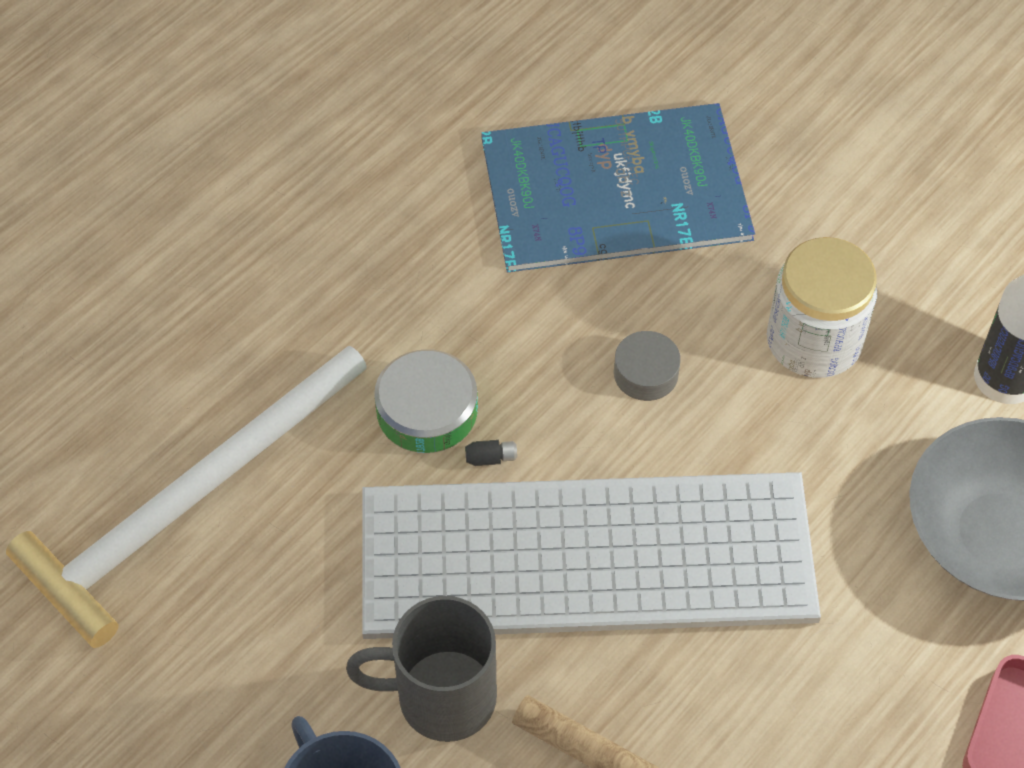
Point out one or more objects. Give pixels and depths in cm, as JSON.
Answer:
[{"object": "can", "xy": [426, 401], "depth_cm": 159.2}, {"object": "mug", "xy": [438, 658], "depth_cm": 150.5}]

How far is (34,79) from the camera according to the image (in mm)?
1819

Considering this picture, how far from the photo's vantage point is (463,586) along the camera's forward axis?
1.52 m

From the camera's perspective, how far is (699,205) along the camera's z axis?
1.73 m

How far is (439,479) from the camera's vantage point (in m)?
1.59

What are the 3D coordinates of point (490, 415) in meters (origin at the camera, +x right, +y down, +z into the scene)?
(-0.018, 0.026, 1.625)

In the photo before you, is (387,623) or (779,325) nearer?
(387,623)

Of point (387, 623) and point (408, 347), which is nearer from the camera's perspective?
point (387, 623)

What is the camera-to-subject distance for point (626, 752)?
4.739 ft

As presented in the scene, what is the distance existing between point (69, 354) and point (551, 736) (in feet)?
1.77

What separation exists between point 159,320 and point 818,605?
61.2 cm

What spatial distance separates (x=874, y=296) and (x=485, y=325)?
332 millimetres

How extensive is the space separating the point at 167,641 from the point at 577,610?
1.056 feet

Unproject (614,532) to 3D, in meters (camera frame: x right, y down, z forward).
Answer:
(0.082, 0.119, 1.548)

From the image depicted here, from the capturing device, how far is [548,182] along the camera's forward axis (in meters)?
1.74

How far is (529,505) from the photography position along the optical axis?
5.122 feet

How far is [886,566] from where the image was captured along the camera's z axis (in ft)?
5.09
